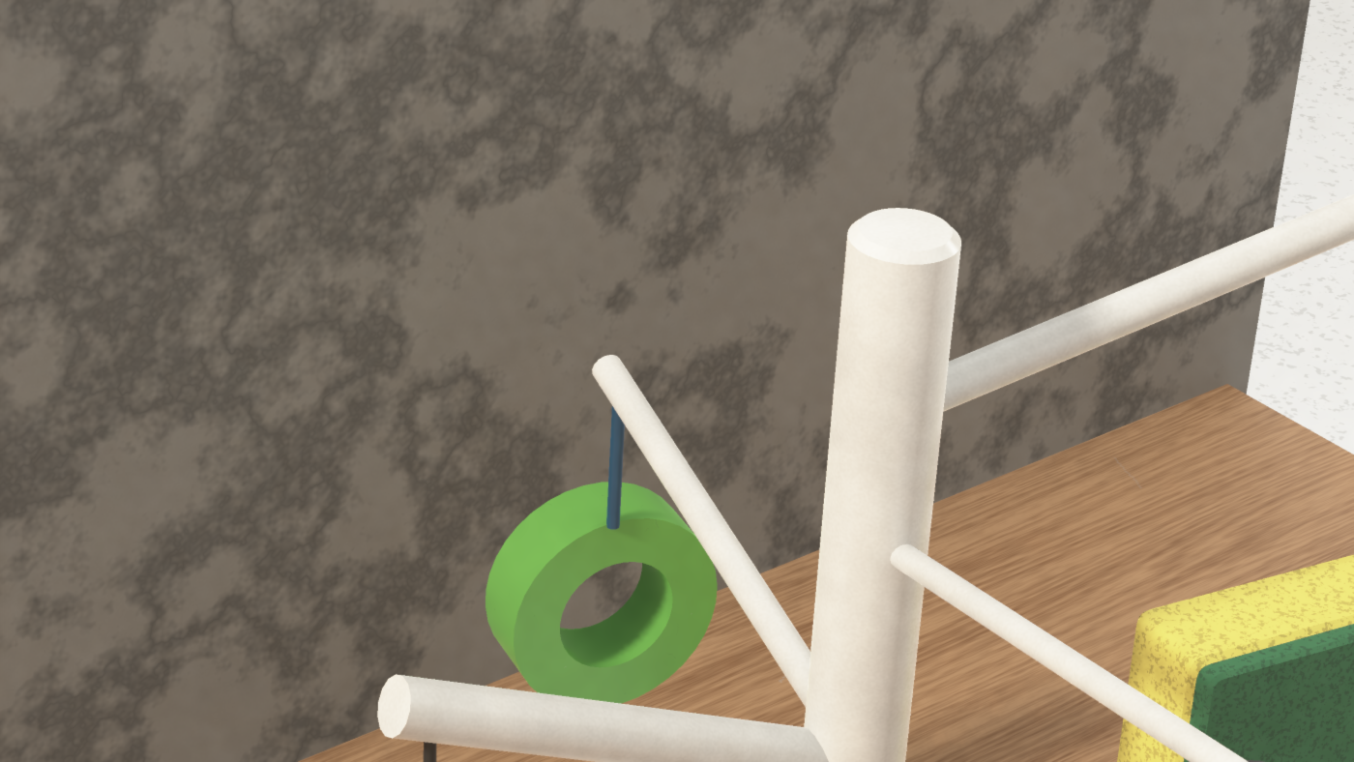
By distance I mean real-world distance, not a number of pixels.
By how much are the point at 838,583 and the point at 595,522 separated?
0.475ft

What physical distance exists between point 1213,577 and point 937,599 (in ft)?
0.313

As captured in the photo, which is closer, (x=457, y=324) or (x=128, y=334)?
(x=128, y=334)

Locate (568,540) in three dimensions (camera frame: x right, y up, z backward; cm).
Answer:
(-2.8, -4.0, -80.5)

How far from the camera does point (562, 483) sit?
0.964 meters

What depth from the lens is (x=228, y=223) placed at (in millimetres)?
839

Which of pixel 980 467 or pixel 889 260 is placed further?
pixel 980 467

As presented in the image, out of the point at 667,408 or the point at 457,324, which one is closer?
the point at 457,324

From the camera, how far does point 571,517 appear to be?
81.1 centimetres

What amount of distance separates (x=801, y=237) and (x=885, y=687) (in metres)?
0.322

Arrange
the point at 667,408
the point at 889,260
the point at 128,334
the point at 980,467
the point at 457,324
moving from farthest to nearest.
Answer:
the point at 980,467 > the point at 667,408 > the point at 457,324 > the point at 128,334 > the point at 889,260

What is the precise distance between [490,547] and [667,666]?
0.132m

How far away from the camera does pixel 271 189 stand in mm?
843

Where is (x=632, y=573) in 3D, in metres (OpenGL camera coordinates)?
(-0.014, -0.061, -1.002)

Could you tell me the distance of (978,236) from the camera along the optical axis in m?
1.041

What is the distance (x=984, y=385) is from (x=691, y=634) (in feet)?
0.634

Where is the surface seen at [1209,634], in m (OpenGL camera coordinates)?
(0.120, -0.057, -0.718)

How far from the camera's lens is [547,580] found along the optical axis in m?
0.806

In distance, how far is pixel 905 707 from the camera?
2.270 ft

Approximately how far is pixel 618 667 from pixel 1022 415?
0.306m

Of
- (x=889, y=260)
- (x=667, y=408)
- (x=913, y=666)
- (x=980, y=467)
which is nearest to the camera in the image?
(x=889, y=260)

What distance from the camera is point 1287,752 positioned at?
2.387ft

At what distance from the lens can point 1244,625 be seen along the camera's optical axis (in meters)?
0.722
